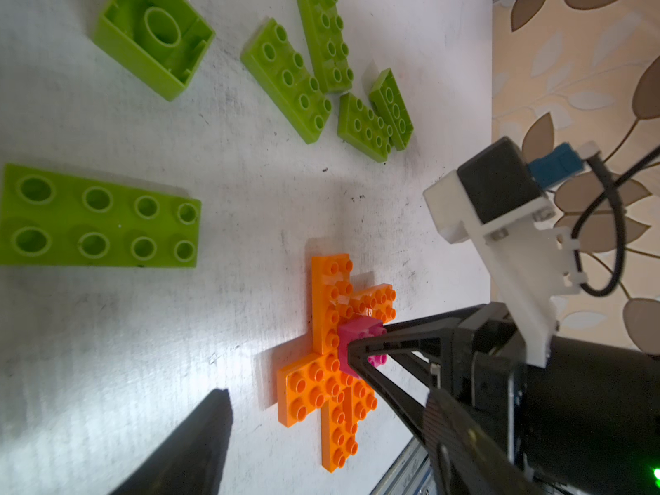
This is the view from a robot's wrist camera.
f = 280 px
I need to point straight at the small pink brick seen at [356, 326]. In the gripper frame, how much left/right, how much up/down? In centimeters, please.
Shift 2.1 centimeters to the right and 5.4 centimeters down.
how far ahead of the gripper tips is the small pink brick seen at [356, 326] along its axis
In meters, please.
0.095 meters or so.
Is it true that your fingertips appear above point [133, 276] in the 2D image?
No.
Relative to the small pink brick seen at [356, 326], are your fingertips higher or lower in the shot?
In the shot, the fingertips appear lower than the small pink brick seen at [356, 326].
